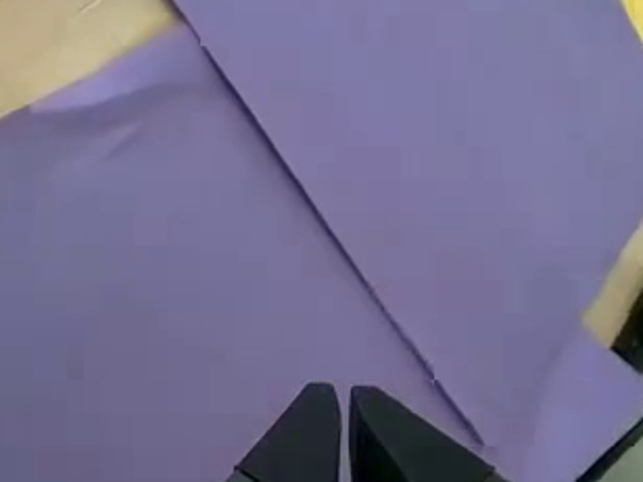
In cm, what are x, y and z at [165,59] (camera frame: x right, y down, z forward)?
(-5.0, -5.8, 21.7)

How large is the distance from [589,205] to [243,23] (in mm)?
189

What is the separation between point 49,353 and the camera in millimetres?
182

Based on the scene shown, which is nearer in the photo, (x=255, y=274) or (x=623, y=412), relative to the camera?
(x=255, y=274)

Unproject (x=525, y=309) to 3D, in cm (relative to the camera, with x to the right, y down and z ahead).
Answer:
(8.6, 3.0, 29.4)

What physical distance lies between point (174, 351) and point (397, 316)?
0.293 feet

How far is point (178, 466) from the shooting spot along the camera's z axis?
0.198 meters

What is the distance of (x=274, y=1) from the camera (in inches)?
9.57

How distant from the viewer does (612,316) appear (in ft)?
1.077

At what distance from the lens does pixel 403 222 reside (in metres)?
0.263

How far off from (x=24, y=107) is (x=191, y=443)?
0.362 ft

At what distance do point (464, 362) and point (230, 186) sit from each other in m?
0.118

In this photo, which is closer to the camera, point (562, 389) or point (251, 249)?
point (251, 249)

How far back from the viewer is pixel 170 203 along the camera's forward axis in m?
0.210

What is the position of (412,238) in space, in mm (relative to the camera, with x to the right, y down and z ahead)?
(34, 0, 264)

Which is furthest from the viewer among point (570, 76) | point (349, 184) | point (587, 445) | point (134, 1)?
point (570, 76)

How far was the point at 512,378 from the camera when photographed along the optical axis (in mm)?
284

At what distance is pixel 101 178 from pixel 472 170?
156 millimetres

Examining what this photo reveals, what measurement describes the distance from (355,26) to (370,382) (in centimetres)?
13.4

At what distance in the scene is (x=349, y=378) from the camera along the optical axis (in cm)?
23.8

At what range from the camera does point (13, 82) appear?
189 millimetres

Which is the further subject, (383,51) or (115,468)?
(383,51)

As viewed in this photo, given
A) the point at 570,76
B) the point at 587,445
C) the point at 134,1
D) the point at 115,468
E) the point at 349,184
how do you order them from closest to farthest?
the point at 115,468 → the point at 134,1 → the point at 349,184 → the point at 587,445 → the point at 570,76
